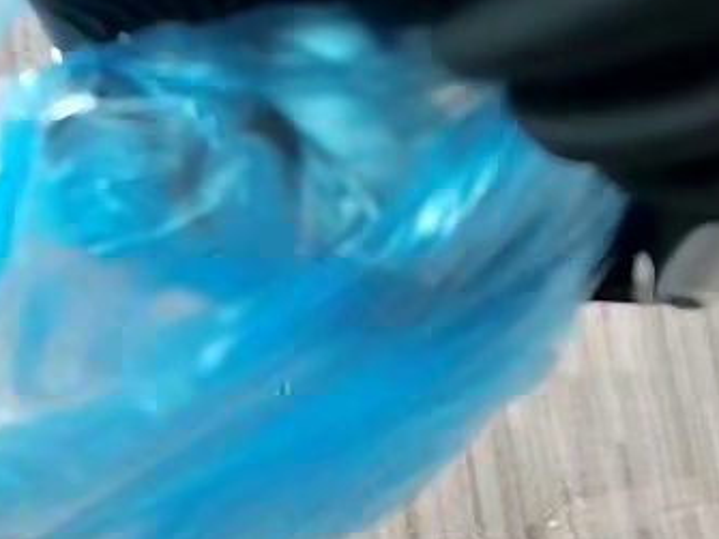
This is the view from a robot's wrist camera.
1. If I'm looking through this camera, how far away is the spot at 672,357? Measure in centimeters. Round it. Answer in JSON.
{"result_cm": 114}
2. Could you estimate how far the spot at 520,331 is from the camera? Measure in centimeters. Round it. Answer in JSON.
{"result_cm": 9}
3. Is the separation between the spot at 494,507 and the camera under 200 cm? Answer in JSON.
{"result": true}
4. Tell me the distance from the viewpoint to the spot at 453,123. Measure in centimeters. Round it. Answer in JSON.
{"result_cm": 7}
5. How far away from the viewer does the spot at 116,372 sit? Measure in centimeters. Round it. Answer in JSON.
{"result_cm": 8}
